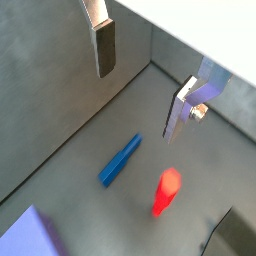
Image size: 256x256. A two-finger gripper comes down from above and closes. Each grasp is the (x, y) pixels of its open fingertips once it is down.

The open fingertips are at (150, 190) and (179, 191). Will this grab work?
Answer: Yes

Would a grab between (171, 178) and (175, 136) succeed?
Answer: No

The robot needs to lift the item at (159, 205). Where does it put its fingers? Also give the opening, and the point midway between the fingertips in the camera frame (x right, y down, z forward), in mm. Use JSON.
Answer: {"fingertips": [[150, 179], [179, 206]], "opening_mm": 44, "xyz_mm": [52, 63, 207]}

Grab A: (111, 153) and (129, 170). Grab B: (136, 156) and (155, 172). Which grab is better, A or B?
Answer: A

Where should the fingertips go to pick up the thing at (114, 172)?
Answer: [[114, 151], [129, 170]]

